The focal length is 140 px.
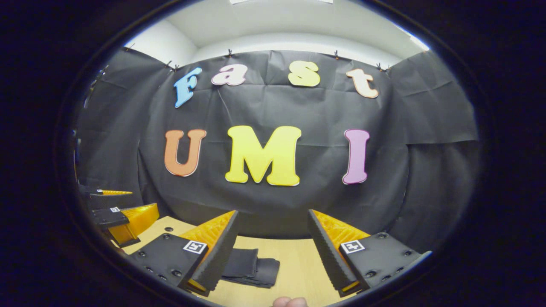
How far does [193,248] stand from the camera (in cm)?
5.4

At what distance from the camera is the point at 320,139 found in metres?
0.620

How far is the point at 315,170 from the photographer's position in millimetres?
600

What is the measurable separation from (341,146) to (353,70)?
0.696m

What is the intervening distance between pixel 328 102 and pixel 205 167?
0.755 m

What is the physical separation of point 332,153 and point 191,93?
2.872 ft

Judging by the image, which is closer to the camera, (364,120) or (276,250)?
(276,250)

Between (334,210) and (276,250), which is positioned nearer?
(276,250)

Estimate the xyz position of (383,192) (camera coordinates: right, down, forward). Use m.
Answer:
(0.636, 0.233, 0.584)

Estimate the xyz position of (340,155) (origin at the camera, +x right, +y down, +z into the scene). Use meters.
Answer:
(0.318, -0.010, 0.599)

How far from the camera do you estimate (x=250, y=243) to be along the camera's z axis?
554 millimetres

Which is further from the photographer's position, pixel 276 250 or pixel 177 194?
pixel 177 194

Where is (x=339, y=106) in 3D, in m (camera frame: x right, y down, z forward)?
(0.366, -0.321, 0.651)

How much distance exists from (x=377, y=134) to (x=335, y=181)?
407mm

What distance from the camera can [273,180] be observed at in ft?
1.990

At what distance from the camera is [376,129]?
612 millimetres

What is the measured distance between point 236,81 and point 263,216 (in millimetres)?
862

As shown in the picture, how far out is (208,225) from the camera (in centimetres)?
10.1

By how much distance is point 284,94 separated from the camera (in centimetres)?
66.8

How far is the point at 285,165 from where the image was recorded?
1.999 feet

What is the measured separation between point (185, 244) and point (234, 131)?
63.2cm
